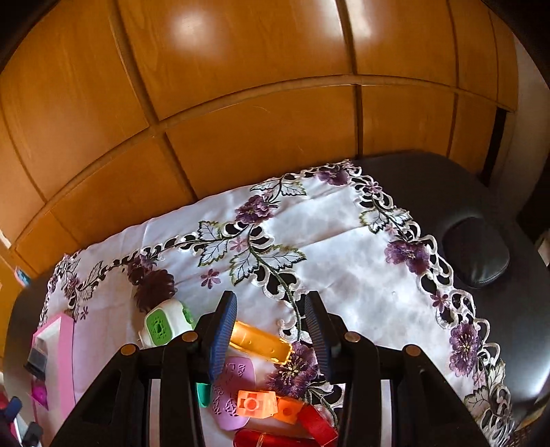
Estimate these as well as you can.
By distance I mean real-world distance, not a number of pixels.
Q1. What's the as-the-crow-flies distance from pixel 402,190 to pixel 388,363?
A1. About 12.5 inches.

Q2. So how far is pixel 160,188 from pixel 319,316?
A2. About 16.4 inches.

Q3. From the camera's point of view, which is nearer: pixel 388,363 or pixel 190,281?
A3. Pixel 388,363.

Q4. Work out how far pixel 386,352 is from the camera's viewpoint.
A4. About 2.7 inches.

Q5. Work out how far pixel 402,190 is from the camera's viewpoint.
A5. About 11.6 inches.

